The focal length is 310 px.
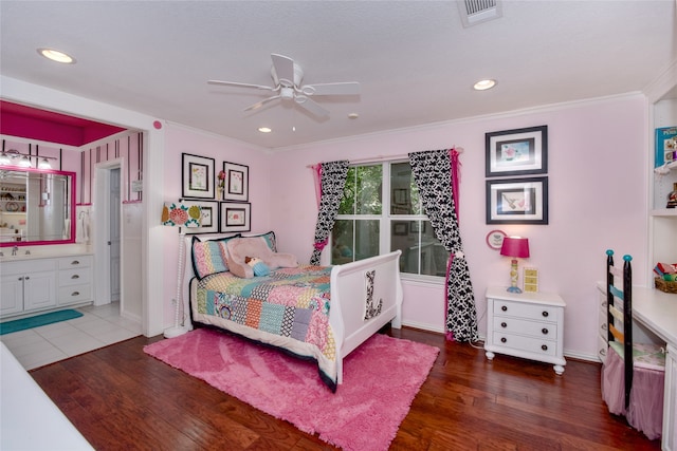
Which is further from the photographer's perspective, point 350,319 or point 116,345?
point 116,345

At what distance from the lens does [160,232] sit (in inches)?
137

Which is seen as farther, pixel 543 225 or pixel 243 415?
pixel 543 225

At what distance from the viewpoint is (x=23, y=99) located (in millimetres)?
2553

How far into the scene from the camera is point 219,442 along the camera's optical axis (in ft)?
6.12

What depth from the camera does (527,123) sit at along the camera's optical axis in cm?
312

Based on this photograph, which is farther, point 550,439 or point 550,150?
point 550,150

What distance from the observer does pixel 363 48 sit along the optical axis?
2.00 meters

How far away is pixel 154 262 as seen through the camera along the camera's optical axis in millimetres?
3445

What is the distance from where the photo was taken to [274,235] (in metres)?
4.66

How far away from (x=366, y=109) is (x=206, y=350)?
286cm

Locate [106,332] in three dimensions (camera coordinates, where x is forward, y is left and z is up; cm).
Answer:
(353, 263, -121)

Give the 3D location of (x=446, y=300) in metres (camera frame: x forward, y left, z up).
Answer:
(3.44, -1.20, -0.83)

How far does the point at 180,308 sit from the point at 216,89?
8.12 feet

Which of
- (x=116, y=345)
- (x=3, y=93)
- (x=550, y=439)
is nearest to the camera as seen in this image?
(x=550, y=439)

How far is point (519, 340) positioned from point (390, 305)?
50.4 inches

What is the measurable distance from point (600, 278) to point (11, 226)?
6.77 meters

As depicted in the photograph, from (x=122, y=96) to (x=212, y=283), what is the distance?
77.7 inches

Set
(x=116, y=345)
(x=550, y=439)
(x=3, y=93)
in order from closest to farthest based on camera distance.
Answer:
(x=550, y=439)
(x=3, y=93)
(x=116, y=345)

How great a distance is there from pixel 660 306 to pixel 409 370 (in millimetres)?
1816

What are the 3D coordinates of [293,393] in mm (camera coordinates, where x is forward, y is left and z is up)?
(2352, 339, -1270)

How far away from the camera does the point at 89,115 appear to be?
9.64 ft

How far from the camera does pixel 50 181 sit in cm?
438
